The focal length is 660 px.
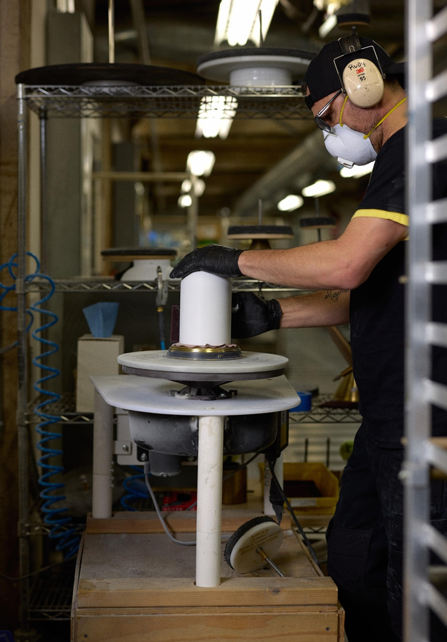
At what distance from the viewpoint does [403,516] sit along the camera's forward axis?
56.2 inches

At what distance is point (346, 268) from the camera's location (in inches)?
54.4

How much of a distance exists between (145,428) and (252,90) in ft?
4.32

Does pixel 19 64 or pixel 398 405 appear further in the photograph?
pixel 19 64

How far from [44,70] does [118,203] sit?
4101 mm

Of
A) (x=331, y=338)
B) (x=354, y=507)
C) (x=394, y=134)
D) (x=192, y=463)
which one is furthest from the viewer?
(x=331, y=338)

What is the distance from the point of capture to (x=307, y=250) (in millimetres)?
1446

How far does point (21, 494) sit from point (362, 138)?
5.29 feet

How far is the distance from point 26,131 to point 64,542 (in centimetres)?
158

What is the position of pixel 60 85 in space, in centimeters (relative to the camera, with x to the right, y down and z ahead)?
(-59, -85, 236)

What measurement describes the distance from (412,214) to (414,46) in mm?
185

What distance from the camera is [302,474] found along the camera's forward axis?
278 centimetres

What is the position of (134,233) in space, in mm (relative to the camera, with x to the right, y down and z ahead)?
(-815, -802, 6010)

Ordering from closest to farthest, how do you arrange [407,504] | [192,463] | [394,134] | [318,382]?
1. [407,504]
2. [394,134]
3. [192,463]
4. [318,382]

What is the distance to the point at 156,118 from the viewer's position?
2580 mm

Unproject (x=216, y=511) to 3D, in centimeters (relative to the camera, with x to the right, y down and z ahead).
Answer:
(-2, 42, 144)

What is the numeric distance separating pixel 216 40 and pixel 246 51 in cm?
236

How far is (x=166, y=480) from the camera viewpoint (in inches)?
112

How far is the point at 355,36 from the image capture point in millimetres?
1582

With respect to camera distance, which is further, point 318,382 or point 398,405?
point 318,382

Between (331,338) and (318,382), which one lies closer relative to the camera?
(331,338)

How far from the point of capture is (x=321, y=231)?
9.33ft

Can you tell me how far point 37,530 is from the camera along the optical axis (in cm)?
235
